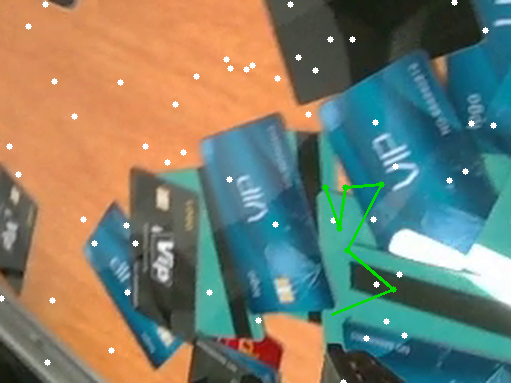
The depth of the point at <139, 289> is 0.415 metres.
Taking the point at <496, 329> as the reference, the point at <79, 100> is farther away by 0.141 metres.
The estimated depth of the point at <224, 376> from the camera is 0.382 metres.
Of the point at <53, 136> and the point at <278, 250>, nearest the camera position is the point at <278, 250>.
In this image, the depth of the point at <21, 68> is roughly 0.446 metres.
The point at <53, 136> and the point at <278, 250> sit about 0.179 metres from each other.
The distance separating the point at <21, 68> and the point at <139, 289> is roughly 0.158 metres.
